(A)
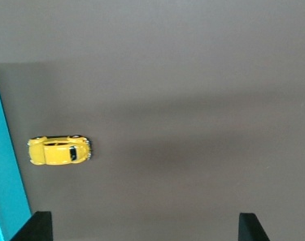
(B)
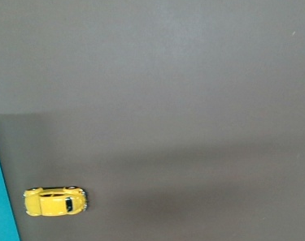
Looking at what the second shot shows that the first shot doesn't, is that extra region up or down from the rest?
Up
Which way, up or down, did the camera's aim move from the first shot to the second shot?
Up
